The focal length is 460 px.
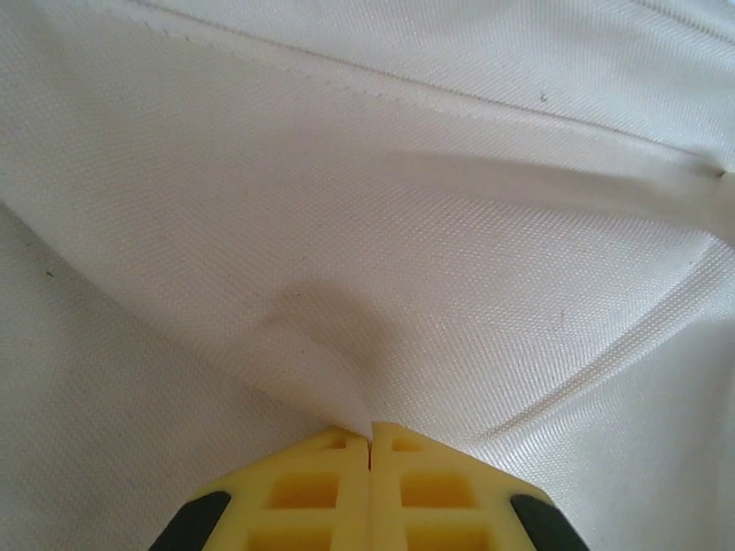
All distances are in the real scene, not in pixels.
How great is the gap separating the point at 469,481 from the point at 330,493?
0.072 ft

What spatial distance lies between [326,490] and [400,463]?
13 millimetres

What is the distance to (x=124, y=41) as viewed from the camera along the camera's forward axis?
88mm

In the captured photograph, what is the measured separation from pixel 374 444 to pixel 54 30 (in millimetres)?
96

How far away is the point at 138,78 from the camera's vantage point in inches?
3.49

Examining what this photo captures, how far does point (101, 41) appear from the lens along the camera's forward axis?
8.7 centimetres

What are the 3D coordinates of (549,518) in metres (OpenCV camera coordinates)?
(0.024, 0.031, 0.059)

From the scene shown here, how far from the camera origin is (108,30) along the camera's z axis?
3.43 inches

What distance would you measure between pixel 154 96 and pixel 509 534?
9.6 centimetres

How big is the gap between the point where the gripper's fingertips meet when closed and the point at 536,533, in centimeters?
4.3

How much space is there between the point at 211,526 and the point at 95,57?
0.086 m

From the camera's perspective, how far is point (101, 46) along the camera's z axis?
8.7 cm

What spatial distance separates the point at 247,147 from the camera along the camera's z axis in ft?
0.309

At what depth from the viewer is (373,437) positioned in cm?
8.2

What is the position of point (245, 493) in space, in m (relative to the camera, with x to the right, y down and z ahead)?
(-0.017, 0.031, 0.065)

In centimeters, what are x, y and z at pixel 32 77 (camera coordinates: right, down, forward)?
(-6.2, -3.7, 8.3)

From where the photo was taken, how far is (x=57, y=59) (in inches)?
3.33

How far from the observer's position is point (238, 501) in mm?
63

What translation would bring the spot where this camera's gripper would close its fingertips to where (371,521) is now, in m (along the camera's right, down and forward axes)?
(-0.001, -0.003, -0.035)
